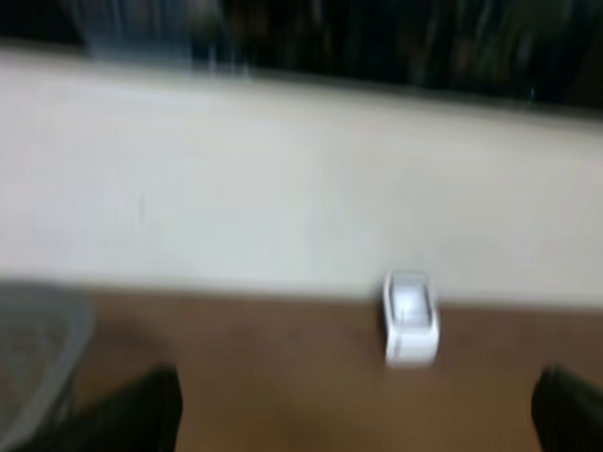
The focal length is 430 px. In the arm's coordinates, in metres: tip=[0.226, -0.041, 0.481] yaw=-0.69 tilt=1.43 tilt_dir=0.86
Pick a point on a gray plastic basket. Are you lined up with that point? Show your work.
Gray plastic basket: pixel (12, 329)
Spot straight below the gripper: below the picture
Offset right in the picture ≈ -0.275 m
Offset up in the picture ≈ 0.211 m
Picture right, in the arm's axes = (cos(yaw), sin(yaw)) = (cos(-0.69), sin(-0.69)) = (0.771, -0.637)
Picture up, in the arm's axes = (-sin(yaw), cos(yaw)) = (0.637, 0.771)
Move = offset right · picture right + offset up · picture up = -0.275 · (0.771, -0.637) + 0.211 · (0.637, 0.771) = (-0.078, 0.338) m
Target = tip + move = (0.226, -0.041) + (-0.078, 0.338) = (0.148, 0.297) m
Distance to move = √((-0.078)² + 0.338²) = 0.347 m
Lined up (within 0.02 m)? 0.347 ≥ 0.02, so no
